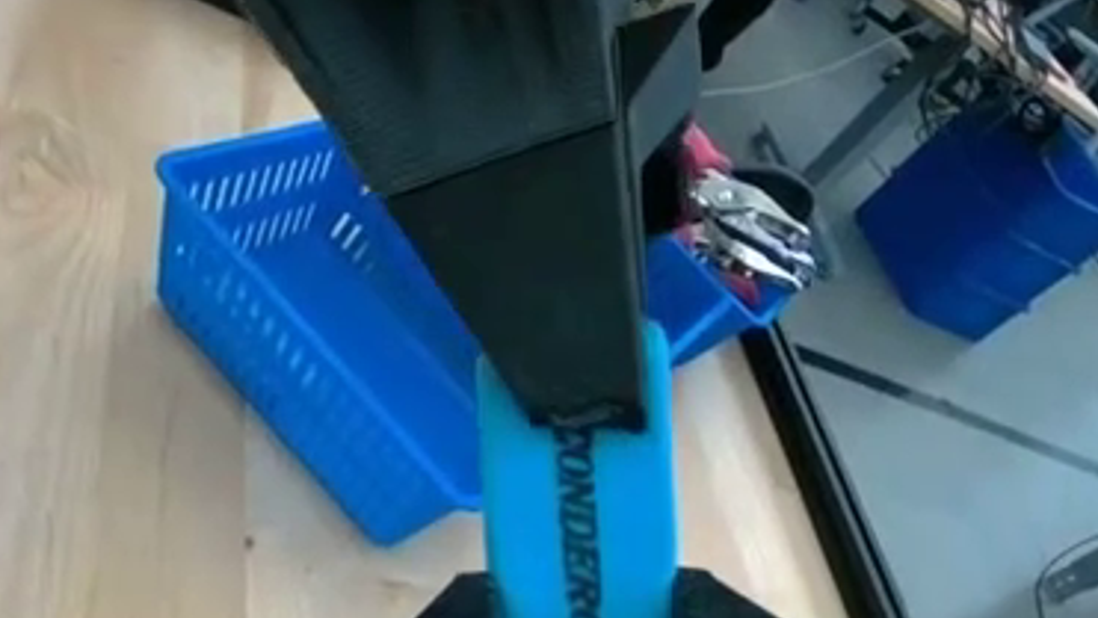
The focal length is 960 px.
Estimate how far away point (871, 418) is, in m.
2.570
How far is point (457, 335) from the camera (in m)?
0.399
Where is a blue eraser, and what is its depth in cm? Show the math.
Position in the image: (578, 483)
Edges: (495, 582), (673, 574)
Span in pixels = √((673 - 495)² + (582 - 574)²) = 178 px
Real span ≈ 1.9 cm
Depth = focal length × real span / span in pixels = 960 × 1.9 / 178 = 10.2 cm
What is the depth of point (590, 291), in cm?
10.6
